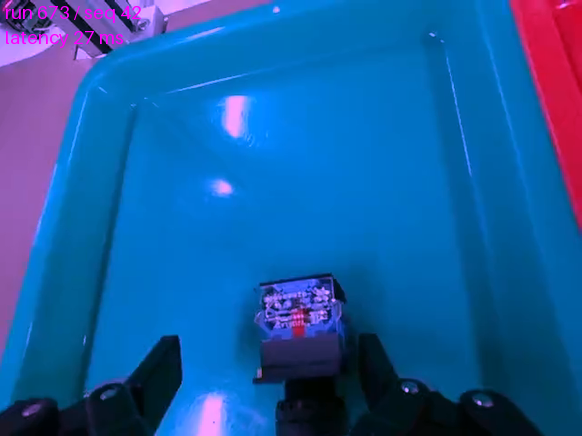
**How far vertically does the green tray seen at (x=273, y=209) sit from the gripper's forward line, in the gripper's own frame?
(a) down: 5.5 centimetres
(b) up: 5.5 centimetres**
b

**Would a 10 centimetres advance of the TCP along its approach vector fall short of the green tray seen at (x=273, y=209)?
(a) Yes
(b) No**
b

